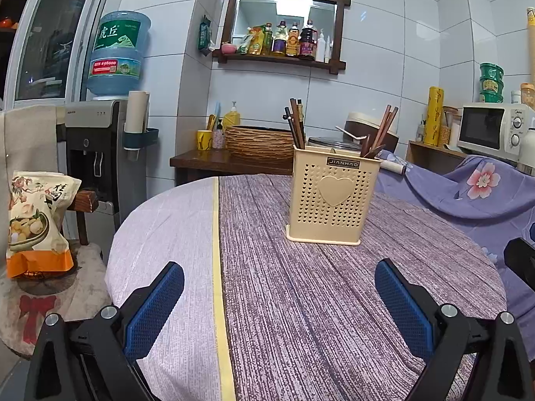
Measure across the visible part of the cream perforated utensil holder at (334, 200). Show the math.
True size ≈ 13.2 cm
Edges: (291, 192), (370, 200)
Apparent size = sqrt((370 - 291)^2 + (200 - 192)^2) = 79 px
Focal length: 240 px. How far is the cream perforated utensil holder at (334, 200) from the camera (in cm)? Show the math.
Distance = focal length * true size / apparent size = 240 * 13.2 / 79 = 40.1 cm
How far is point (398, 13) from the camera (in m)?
1.102
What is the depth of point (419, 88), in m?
1.259
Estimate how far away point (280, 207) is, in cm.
53.9
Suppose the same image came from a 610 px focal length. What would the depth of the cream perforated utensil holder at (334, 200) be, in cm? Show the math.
Distance = focal length * true size / apparent size = 610 * 13.2 / 79 = 101.9 cm
